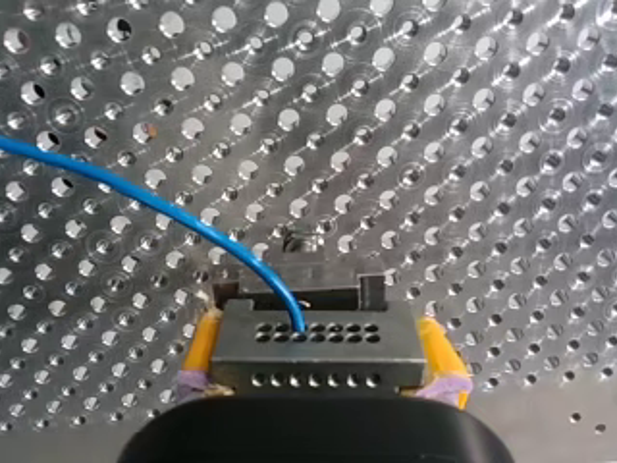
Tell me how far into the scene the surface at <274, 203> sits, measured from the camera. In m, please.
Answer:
0.256
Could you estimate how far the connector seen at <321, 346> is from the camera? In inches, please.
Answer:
4.6
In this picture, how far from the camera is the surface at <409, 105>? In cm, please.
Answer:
23.9
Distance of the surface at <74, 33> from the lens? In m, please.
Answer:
0.225
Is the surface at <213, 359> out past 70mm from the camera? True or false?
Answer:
True
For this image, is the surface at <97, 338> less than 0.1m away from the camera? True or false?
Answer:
False
